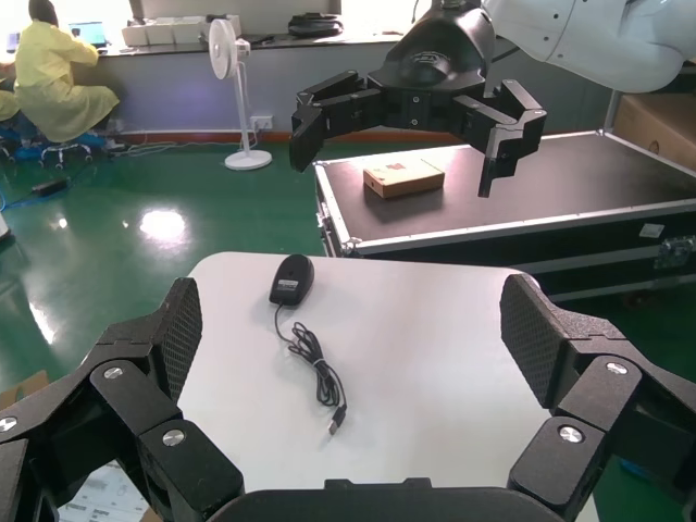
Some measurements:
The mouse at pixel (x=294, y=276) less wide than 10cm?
yes
